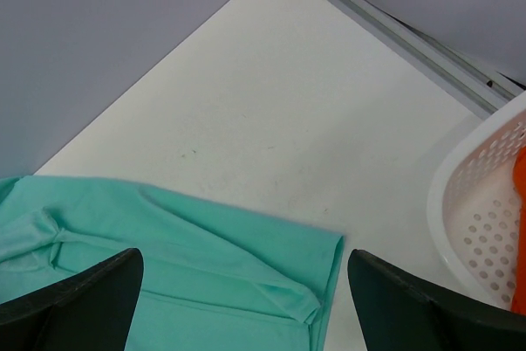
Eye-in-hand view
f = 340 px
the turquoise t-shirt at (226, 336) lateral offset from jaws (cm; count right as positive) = -1.7
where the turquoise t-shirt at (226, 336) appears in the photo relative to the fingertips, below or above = below
